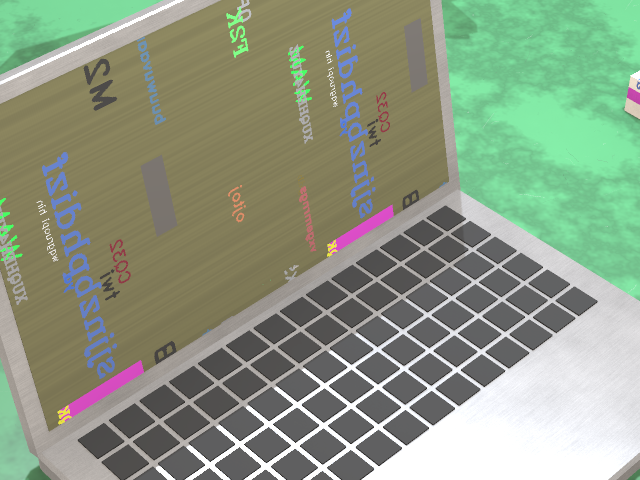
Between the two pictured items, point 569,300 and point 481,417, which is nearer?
point 481,417

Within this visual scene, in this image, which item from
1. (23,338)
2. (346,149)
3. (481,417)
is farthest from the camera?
(346,149)

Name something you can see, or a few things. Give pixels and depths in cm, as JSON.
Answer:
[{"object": "laptop", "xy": [287, 264], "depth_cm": 77.7}]

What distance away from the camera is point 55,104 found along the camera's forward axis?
643mm

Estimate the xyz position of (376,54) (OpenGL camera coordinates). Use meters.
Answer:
(0.030, 0.099, -0.774)

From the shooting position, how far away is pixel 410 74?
79.8cm

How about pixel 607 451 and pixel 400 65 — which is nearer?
pixel 607 451

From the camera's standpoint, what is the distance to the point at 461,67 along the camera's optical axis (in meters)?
0.976

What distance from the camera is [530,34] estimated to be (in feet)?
3.307

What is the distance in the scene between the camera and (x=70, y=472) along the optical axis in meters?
0.691

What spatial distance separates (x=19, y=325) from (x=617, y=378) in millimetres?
300

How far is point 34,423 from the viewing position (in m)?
0.691

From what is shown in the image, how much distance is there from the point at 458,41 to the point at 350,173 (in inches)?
9.72

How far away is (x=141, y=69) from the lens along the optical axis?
0.670 meters

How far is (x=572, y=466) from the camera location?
69.7 centimetres

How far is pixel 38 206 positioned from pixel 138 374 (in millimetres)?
116

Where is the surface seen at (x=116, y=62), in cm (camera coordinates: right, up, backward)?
(-9.2, 8.0, -65.9)

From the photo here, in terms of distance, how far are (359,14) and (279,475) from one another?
0.791 ft
